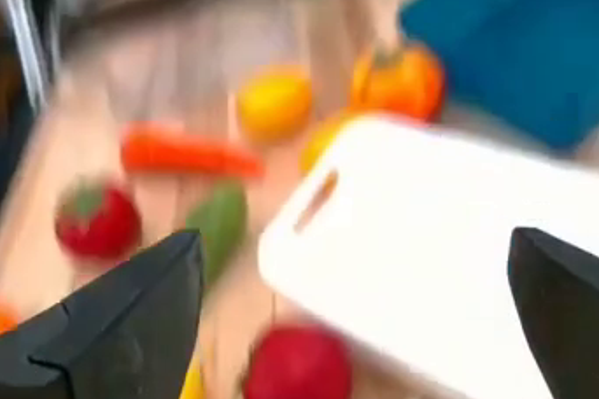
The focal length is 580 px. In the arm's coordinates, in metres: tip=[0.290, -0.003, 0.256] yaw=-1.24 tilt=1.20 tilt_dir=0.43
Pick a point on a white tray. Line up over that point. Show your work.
White tray: pixel (389, 263)
Spot straight below the gripper: below the image
Gap right in the image: about -0.009 m
Gap up in the image: about 0.167 m
Image right, in the arm's axes = (cos(yaw), sin(yaw)) = (cos(-1.24), sin(-1.24)) = (0.325, -0.946)
Image up, in the arm's axes = (-sin(yaw), cos(yaw)) = (0.946, 0.325)
Move = gap right * image right + gap up * image up = -0.009 * (0.325, -0.946) + 0.167 * (0.946, 0.325) = (0.155, 0.063) m
Target = tip + move = (0.290, -0.003) + (0.155, 0.063) = (0.445, 0.060) m
Distance to move = sqrt(0.155^2 + 0.063^2) = 0.167 m
Lined up to begin with (within 0.02 m)? 0.167 >= 0.02, so no
